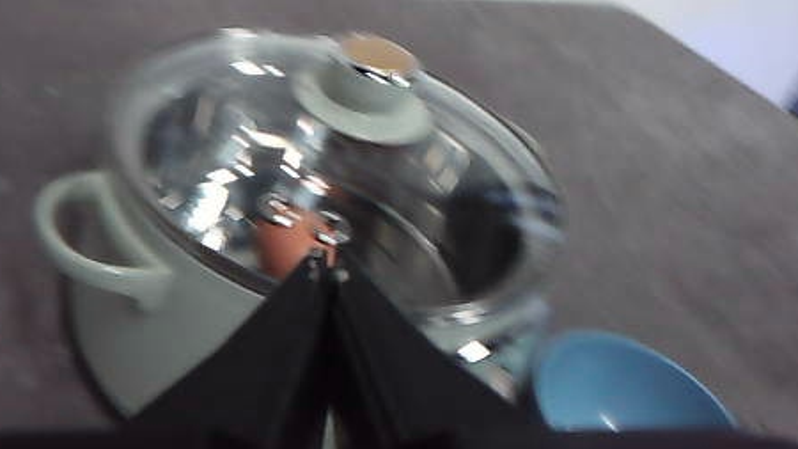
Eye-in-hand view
1. which way to nudge the arm for the blue plate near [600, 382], left or right
right
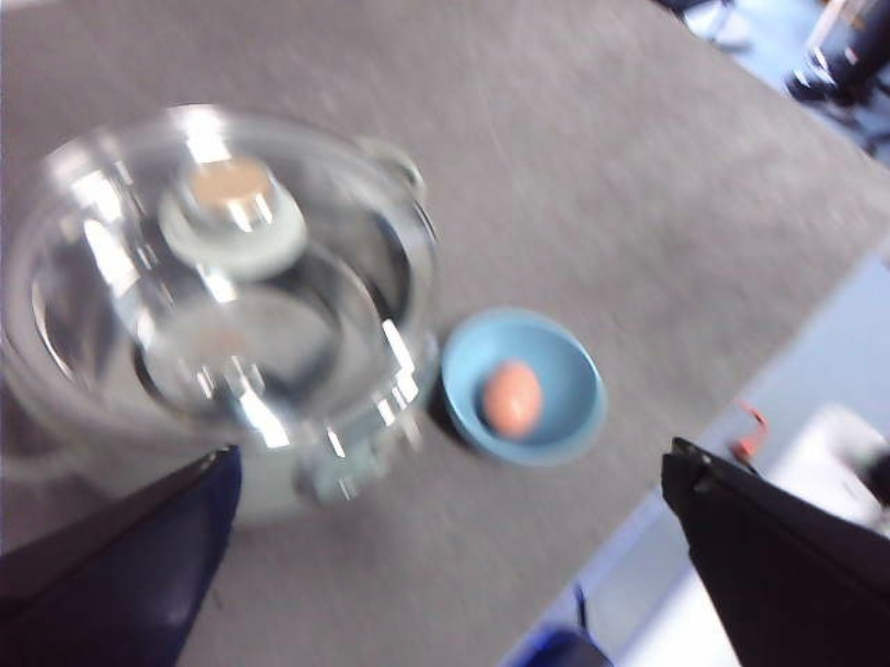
2. which way to nudge the arm for the lid, left or right
left
